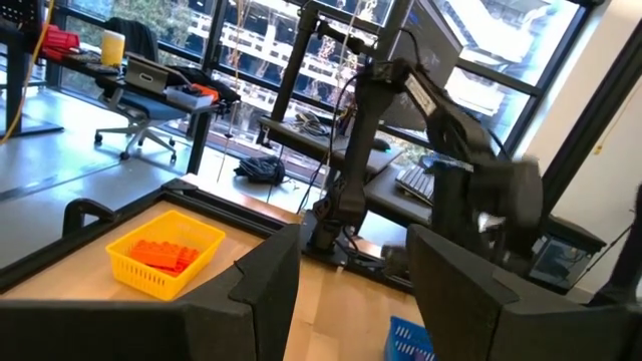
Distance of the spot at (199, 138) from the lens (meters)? Roughly 2.326 m.
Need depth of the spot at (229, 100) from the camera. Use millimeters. Roughly 2372 mm.
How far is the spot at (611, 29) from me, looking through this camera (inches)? Roughly 102.2 in.
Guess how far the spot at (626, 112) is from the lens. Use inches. Roughly 103.0 in.
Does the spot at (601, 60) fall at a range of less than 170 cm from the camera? No.
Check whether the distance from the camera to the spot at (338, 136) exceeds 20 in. Yes.
